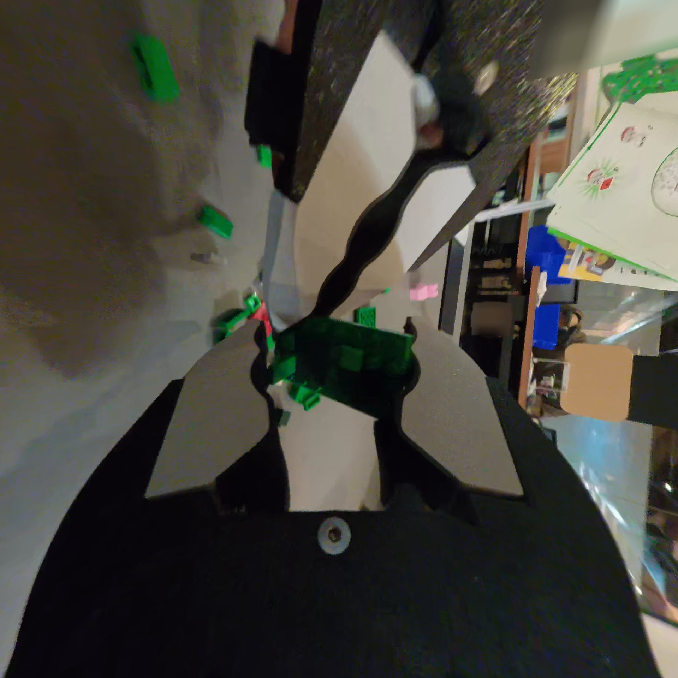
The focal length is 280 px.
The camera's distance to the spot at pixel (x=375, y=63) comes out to 6.7 cm.
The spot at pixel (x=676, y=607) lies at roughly 253.8 cm from the camera.
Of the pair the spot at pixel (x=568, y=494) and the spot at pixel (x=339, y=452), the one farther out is the spot at pixel (x=339, y=452).
